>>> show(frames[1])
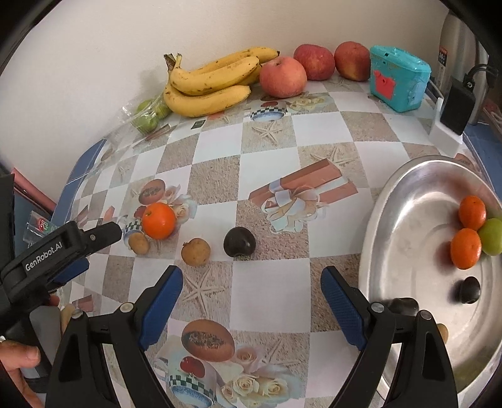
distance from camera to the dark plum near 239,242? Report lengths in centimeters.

15.4

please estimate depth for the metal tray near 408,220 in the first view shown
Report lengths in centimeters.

13.0

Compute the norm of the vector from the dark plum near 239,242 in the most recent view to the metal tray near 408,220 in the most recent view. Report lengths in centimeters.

15.4

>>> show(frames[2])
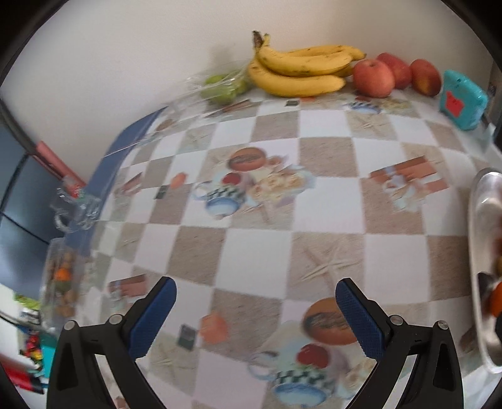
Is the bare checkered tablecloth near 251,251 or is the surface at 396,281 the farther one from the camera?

bare checkered tablecloth near 251,251

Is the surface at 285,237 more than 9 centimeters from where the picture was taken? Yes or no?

yes

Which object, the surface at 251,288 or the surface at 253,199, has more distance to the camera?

surface at 253,199

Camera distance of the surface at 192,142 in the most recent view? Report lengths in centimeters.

28.7

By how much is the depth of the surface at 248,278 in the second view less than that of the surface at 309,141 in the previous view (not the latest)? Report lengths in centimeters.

3.3

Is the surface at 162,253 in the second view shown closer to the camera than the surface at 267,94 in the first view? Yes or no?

yes

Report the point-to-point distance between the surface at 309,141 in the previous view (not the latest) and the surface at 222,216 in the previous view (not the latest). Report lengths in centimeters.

12.7

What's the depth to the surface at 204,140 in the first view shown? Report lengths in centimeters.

25.0

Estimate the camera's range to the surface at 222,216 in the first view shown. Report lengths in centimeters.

19.1

